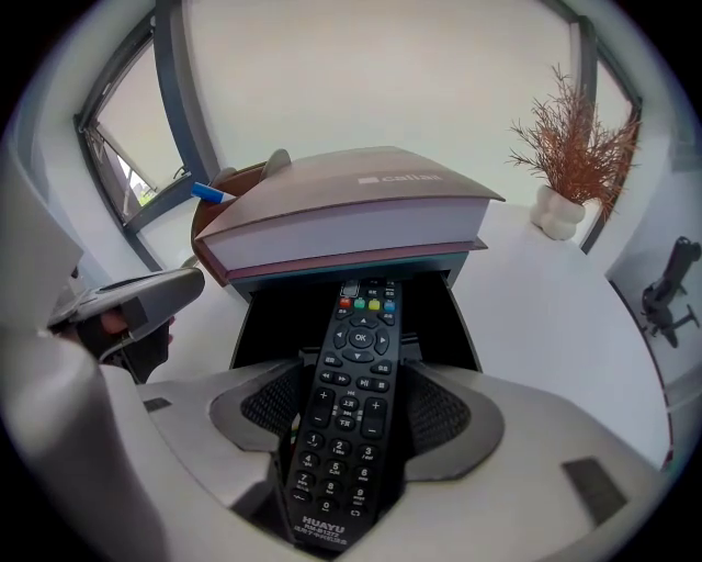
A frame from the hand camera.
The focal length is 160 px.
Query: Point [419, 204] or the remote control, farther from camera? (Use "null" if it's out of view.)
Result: The remote control
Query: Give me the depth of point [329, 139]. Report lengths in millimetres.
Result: Approximately 455 mm
